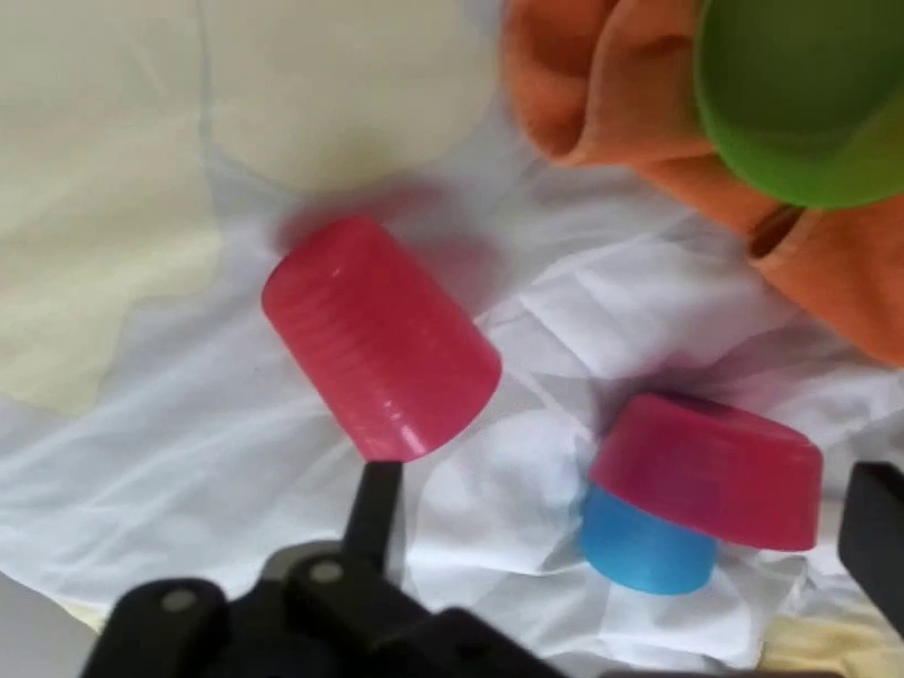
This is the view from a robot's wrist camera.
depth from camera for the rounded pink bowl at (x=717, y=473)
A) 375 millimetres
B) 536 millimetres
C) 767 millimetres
A
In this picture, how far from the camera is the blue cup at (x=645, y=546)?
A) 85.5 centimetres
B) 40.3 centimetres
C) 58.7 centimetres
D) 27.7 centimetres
B
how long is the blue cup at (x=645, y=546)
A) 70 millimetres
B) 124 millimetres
A
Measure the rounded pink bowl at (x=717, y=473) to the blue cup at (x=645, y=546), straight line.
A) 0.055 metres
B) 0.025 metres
A
